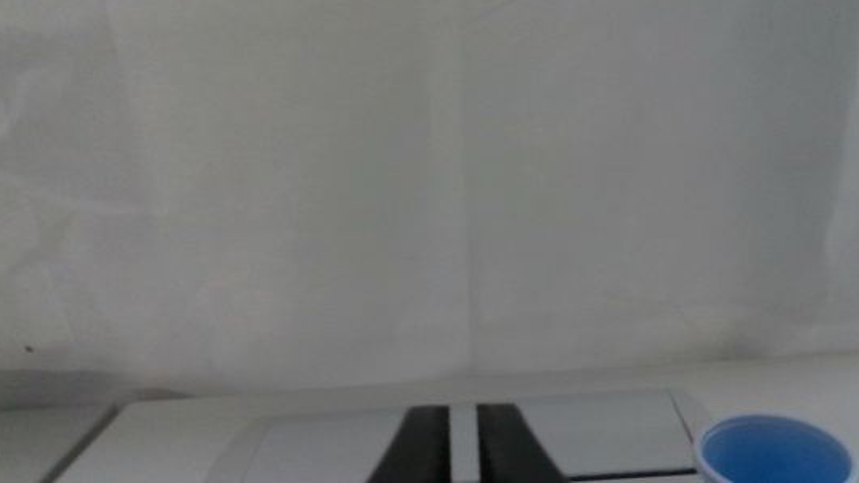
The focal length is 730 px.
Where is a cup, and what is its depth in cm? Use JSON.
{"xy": [755, 448], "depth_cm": 36.1}
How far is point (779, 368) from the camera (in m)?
0.579
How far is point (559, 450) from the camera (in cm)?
48.7
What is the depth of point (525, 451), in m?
0.089
